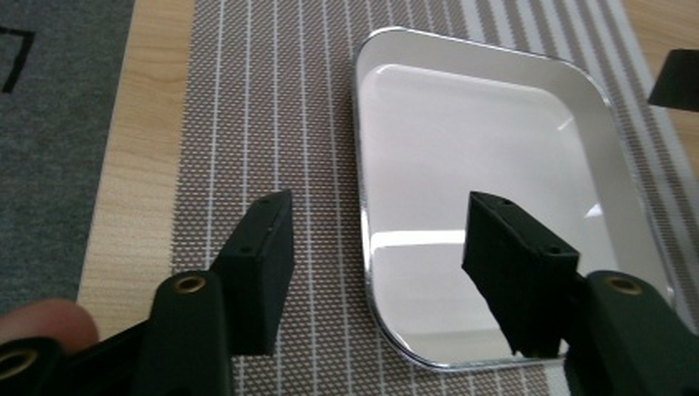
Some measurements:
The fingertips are 3.9 centimeters off the table.
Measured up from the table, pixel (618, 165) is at 1.6 centimeters.
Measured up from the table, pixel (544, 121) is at 0.0 centimeters.
